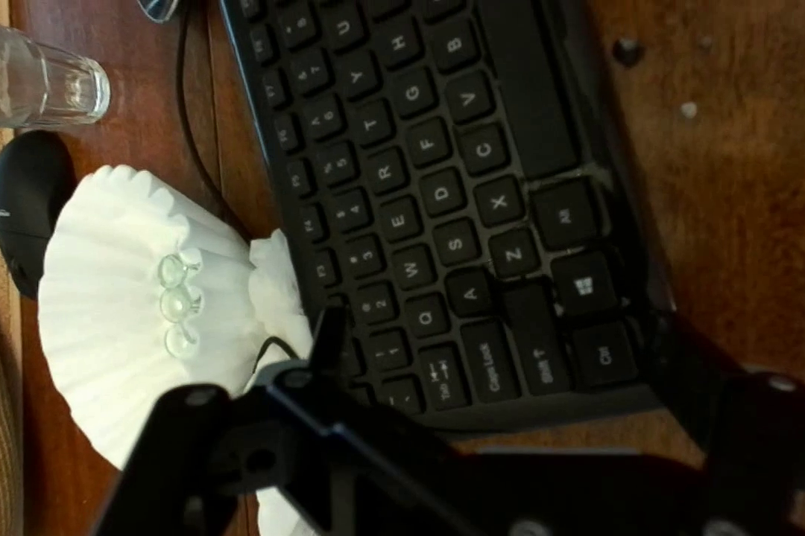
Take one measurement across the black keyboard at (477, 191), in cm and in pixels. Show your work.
Physical span ≈ 13.0 cm
Opposite edges: (290, 244), (625, 151)
Apparent span = √((625 - 290)² + (244 - 151)²) = 348 px
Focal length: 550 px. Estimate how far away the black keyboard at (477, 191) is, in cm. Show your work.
Distance = focal length × physical span / apparent span = 550 × 13.0 / 348 = 20.5 cm
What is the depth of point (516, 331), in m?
0.188
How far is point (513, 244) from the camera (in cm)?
18.6
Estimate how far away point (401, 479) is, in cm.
8.1
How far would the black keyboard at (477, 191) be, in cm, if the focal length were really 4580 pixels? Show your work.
Distance = focal length × physical span / apparent span = 4580 × 13.0 / 348 = 171.1 cm
